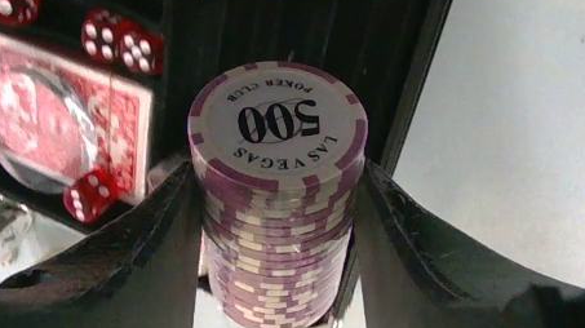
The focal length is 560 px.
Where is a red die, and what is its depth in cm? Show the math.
Pixel: (92, 195)
Edge pixels: (70, 213), (113, 176)
Span in pixels = √((113 − 70)² + (213 − 176)²) = 57 px
True span ≈ 2.6 cm
Depth = focal length × true span ÷ span in pixels = 560 × 2.6 ÷ 57 = 25.5 cm
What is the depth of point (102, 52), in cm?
23.2
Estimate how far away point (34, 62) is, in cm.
25.4
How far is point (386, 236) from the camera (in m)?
0.10
